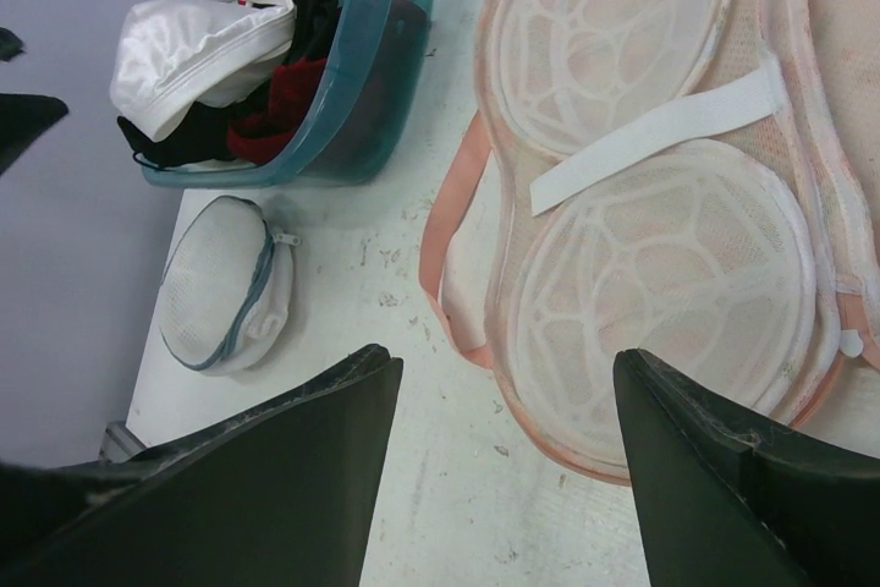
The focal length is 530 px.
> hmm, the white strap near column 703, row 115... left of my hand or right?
right
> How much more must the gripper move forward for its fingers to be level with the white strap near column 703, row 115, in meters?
0.131
